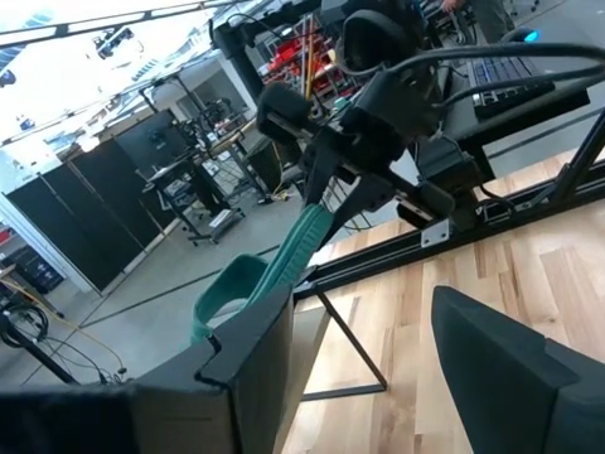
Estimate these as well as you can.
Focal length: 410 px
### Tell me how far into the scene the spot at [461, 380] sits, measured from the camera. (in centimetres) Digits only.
8.5

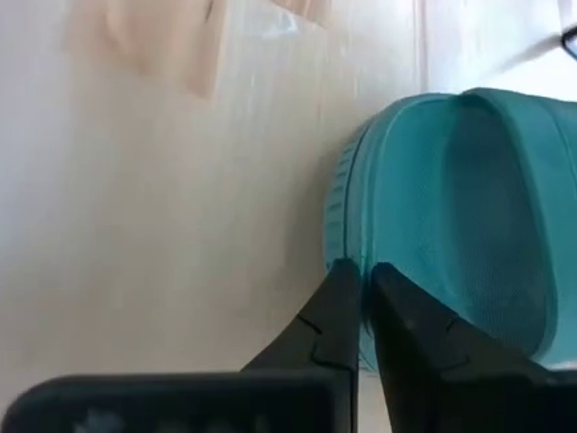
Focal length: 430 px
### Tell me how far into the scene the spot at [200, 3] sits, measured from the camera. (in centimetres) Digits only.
14.5

